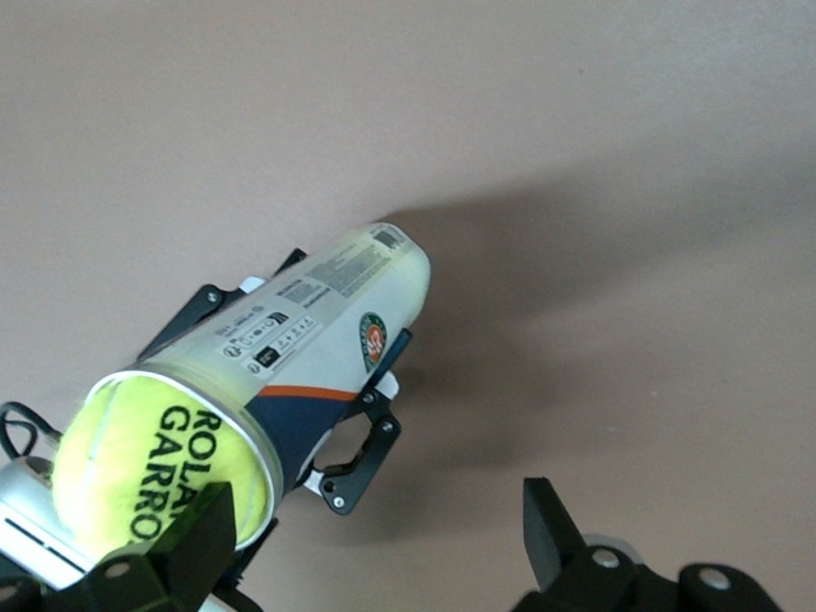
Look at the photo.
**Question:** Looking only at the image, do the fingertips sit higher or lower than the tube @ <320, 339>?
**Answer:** lower

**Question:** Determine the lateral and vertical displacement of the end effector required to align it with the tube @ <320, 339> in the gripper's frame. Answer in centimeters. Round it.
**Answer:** left by 2 centimeters, up by 5 centimeters

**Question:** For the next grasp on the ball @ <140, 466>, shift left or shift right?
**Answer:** left

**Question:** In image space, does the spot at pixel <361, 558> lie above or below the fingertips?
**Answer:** below

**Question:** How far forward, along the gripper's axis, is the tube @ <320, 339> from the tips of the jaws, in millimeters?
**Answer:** around 23 millimeters

